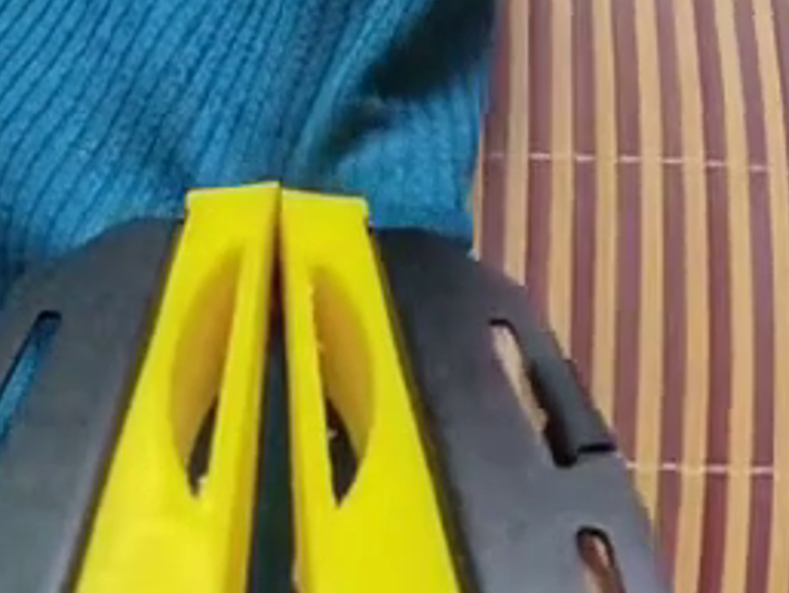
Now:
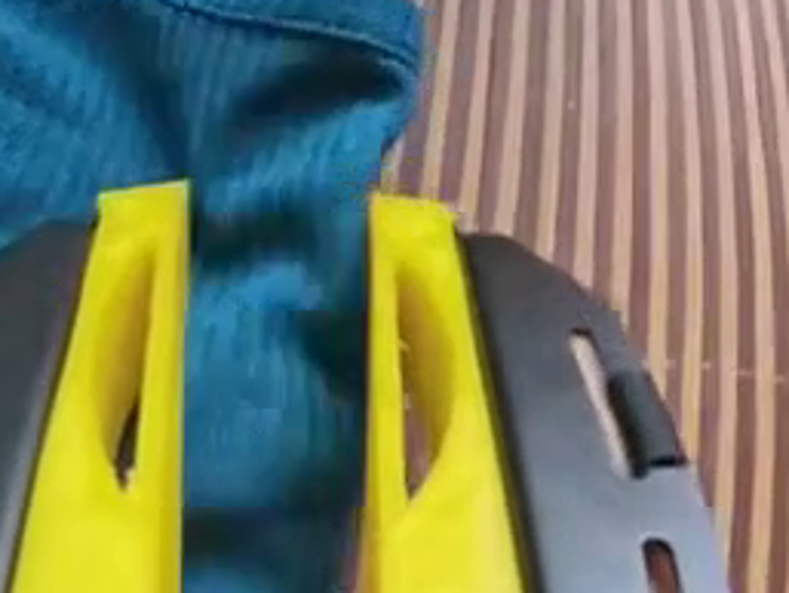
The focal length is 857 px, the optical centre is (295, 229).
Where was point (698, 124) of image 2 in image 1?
out of view
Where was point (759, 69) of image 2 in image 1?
out of view
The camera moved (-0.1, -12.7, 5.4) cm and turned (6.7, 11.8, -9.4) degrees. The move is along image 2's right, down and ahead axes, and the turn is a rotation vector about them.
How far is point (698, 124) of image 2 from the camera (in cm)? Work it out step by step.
Match in image 1: out of view, so can't triangulate
Depth by eye ≈ 22.3 cm
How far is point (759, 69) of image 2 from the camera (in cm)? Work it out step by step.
Match in image 1: out of view, so can't triangulate
Depth by eye ≈ 23.4 cm
